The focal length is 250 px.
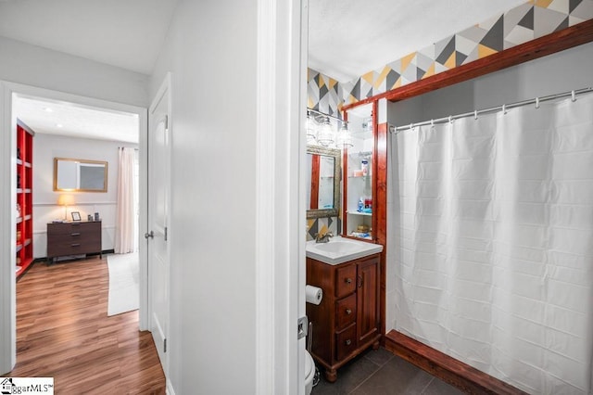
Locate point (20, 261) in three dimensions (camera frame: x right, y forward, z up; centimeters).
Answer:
(-429, 389, -99)

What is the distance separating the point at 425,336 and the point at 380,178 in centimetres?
134

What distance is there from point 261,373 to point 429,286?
178 centimetres

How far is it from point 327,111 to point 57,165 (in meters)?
5.19

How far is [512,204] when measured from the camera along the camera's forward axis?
1.61 meters

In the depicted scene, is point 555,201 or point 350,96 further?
point 350,96

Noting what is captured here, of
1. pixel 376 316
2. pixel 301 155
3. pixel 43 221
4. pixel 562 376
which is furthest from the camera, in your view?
pixel 43 221

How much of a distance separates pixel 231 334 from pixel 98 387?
1598 millimetres

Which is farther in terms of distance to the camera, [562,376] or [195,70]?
[562,376]

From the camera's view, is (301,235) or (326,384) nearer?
(301,235)

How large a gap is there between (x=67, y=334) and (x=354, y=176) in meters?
3.05

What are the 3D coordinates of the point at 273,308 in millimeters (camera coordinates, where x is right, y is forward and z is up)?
(-59, 653, -290)

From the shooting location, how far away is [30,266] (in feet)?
13.3

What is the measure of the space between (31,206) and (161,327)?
14.1 ft

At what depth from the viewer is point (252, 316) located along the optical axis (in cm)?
74

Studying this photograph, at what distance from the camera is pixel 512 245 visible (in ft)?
5.27

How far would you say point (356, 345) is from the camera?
75.4 inches

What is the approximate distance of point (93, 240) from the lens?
4.64 meters

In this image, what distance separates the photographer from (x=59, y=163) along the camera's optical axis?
4609 mm

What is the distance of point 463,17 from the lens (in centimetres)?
163

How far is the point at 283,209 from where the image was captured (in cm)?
66

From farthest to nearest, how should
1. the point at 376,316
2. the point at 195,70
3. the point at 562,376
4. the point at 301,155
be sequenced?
the point at 376,316 → the point at 562,376 → the point at 195,70 → the point at 301,155

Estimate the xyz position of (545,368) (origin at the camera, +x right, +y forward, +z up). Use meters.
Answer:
(1.47, 1.48, -1.01)
